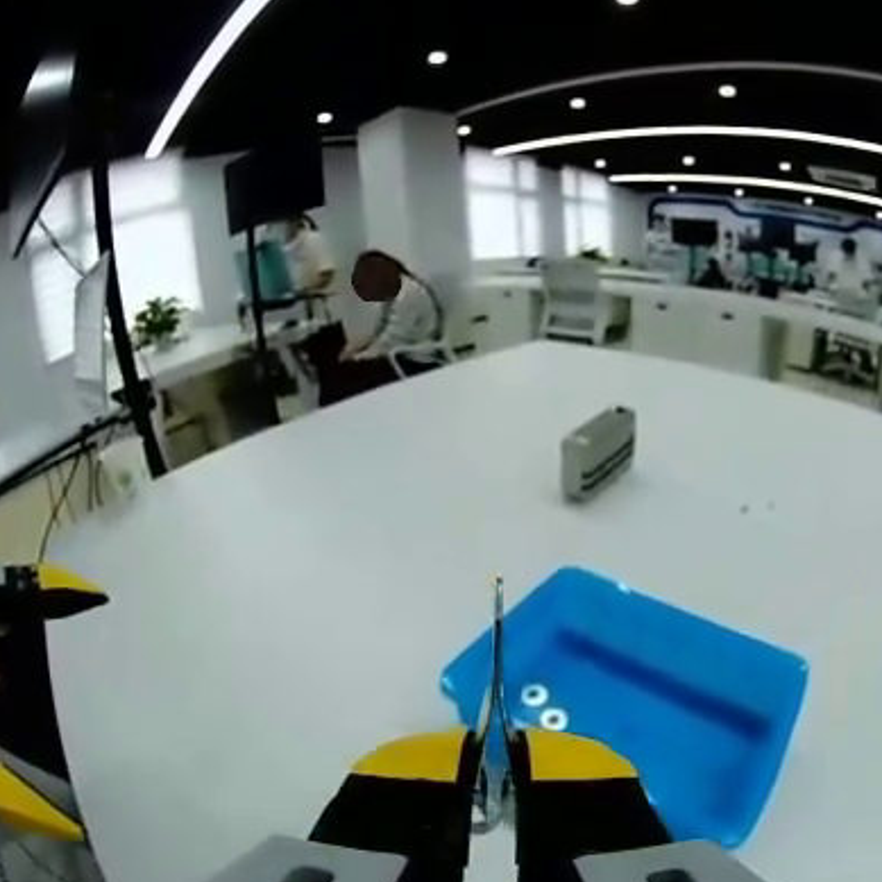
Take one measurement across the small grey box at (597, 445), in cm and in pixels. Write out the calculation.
Actual span: about 7.9 cm
Opposite edges: (597, 416), (597, 493)
Span in the image = 493 - 416 = 77 px
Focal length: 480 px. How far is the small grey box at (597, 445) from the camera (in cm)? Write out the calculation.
Depth = focal length * actual span / span in the image = 480 * 7.9 / 77 = 49.2 cm
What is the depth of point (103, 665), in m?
0.285
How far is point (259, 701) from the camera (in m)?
0.273
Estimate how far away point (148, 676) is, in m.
0.282
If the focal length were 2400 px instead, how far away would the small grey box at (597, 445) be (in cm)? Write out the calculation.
Depth = focal length * actual span / span in the image = 2400 * 7.9 / 77 = 246.2 cm
